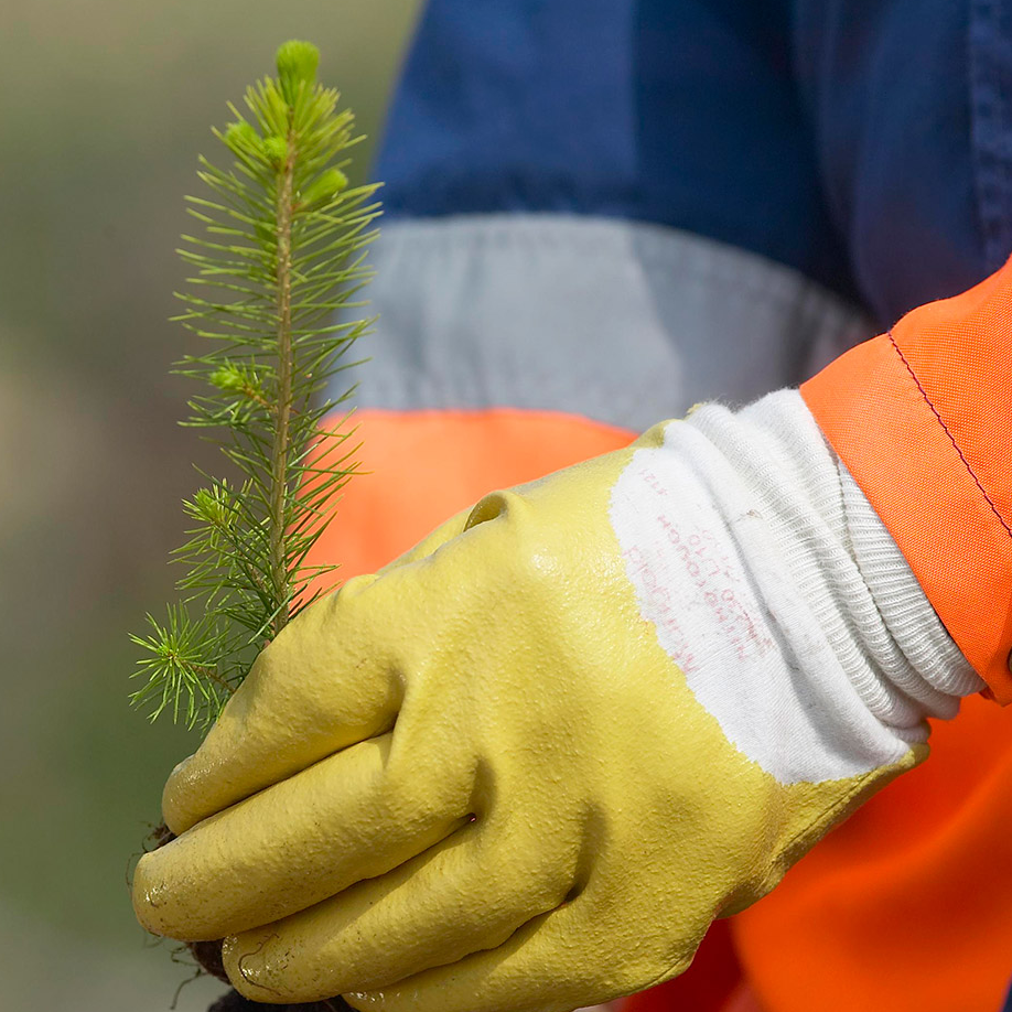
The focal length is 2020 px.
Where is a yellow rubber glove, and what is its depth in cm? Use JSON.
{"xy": [527, 754], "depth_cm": 44.2}
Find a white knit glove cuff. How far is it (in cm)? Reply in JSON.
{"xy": [785, 592], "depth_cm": 45.1}
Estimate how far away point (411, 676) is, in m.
0.442
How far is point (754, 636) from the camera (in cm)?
44.8
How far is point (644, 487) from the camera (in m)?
0.456
